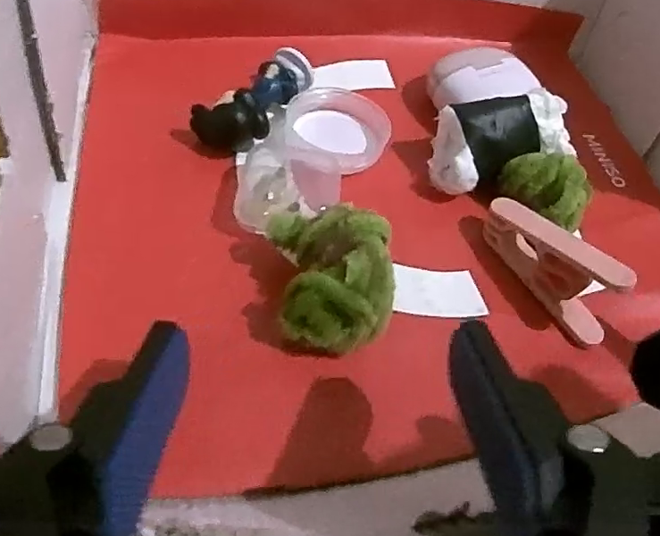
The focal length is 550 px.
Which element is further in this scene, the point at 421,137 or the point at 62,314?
the point at 421,137

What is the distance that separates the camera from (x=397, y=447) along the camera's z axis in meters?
0.15

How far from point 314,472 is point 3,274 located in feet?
0.31

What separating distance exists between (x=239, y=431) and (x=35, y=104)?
0.396ft

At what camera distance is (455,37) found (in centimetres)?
26.5

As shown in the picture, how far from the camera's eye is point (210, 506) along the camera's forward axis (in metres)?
0.13

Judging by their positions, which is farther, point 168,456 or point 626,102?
point 626,102

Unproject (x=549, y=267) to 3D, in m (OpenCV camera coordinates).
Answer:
(0.074, 0.001, 0.176)

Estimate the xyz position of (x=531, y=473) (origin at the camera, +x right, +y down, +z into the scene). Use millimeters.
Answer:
(30, 32, 75)

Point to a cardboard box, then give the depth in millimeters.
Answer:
(31, 71), 146 millimeters

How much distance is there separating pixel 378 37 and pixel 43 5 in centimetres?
16.6

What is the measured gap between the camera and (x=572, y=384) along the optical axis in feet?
0.55

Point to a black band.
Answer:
[486,127]

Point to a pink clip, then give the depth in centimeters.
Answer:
[558,264], 17.5 centimeters

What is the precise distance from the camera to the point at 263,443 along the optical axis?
0.14 meters

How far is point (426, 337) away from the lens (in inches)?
6.76

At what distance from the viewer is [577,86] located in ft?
0.88

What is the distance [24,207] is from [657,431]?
0.19 metres

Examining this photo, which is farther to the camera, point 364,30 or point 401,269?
point 364,30

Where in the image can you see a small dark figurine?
(246, 107)

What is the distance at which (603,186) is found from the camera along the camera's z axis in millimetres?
226
